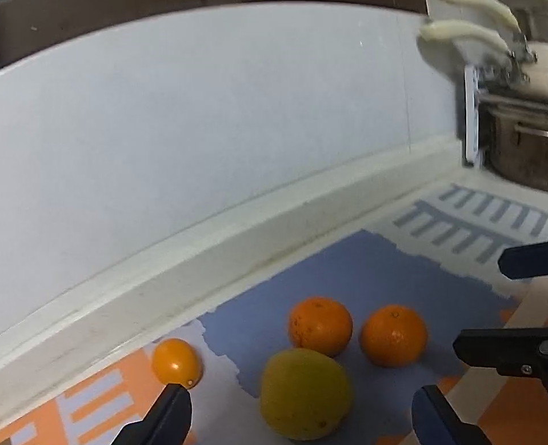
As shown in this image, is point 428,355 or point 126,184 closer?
point 428,355

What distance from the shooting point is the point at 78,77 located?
21.8 cm

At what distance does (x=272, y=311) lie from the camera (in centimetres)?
26.9

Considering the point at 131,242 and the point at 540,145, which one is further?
the point at 540,145

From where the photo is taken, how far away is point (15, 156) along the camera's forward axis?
0.20 metres

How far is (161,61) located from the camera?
0.825ft

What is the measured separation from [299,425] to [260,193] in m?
0.23

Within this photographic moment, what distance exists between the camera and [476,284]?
0.25 m

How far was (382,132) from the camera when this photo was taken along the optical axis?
0.41 meters

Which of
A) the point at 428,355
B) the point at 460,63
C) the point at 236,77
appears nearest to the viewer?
the point at 428,355

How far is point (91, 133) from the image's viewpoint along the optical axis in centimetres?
23.6

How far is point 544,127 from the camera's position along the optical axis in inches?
13.94

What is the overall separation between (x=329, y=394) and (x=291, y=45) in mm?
301

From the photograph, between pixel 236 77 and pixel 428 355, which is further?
pixel 236 77

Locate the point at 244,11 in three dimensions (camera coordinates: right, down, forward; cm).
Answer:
(-3.0, -19.3, 27.5)

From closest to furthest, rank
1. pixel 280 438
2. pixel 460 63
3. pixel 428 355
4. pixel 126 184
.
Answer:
pixel 280 438 < pixel 428 355 < pixel 126 184 < pixel 460 63

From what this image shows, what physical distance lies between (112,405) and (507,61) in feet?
2.09

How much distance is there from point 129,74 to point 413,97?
0.35 m

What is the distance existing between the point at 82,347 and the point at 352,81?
0.37 metres

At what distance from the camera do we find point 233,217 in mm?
323

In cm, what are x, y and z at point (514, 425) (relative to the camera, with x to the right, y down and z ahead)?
(13.1, 10.4, 13.4)

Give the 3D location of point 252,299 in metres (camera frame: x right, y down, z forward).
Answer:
(-0.018, 0.063, 0.286)

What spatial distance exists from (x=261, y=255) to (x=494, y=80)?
18.40 inches
